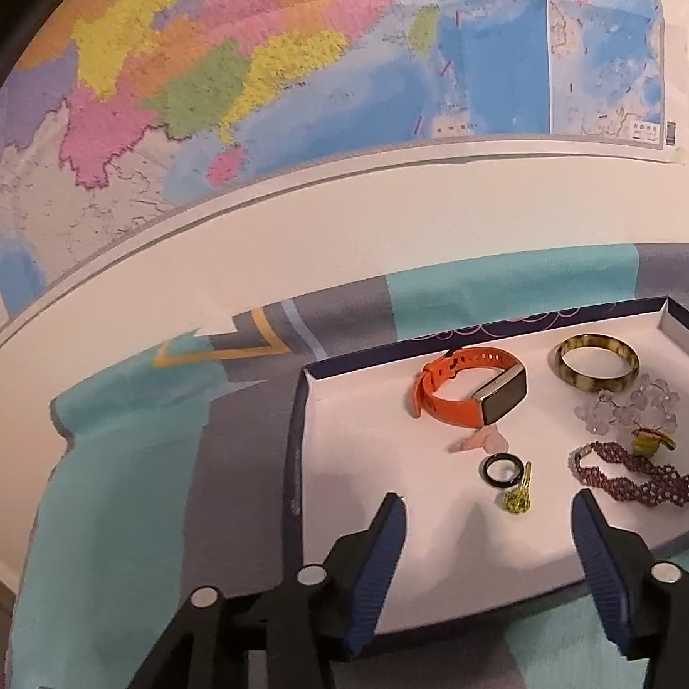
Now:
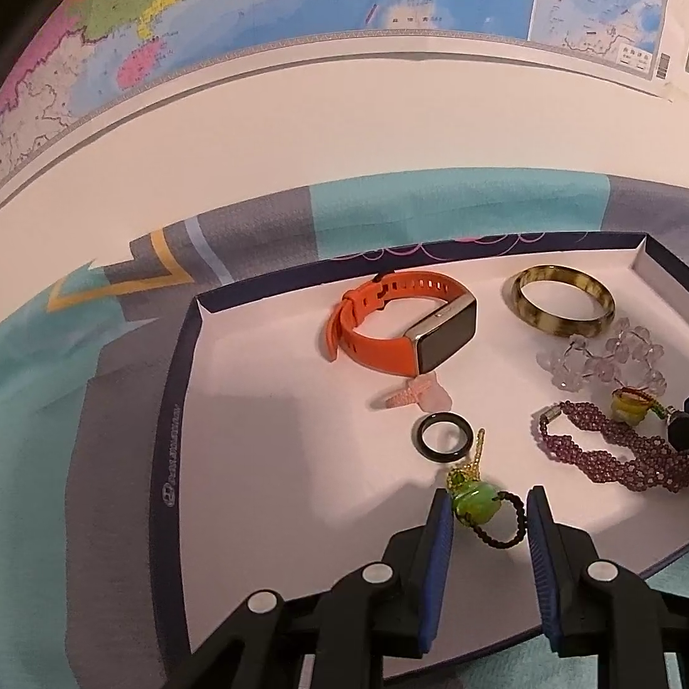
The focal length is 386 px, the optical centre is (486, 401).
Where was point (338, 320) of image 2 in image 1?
[421, 387]
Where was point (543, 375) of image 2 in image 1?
[579, 423]
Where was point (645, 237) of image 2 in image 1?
[666, 299]
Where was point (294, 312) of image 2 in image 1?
[383, 380]
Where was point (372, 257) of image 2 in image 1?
[443, 337]
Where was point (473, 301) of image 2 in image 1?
[523, 369]
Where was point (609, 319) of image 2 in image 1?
[633, 375]
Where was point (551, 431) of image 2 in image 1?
[583, 464]
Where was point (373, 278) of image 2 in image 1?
[446, 353]
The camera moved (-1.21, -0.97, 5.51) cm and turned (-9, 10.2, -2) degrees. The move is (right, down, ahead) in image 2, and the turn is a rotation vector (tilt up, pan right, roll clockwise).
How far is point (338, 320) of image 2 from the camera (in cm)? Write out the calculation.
Same point in image 1: (421, 387)
Lens distortion: too large to triangulate
Depth by eye ≈ 16.8 cm
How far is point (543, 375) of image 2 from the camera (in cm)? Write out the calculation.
Same point in image 1: (579, 423)
Lens distortion: small
Without the rotation = (579, 423) rotated by (9, -10.2, 2) degrees = (509, 364)
Disparity in x = 509 - 543 = -34 px
Pixels from centre = 509 - 486 = 23 px
Depth = (focal length * move right - pixels from centre * move ahead) / disparity = (386 * (-1.21) - 23 * 5.51) / (-34) = (-467.06 - 126.73) / (-34) = -593.79 / (-34) = 17.5 cm
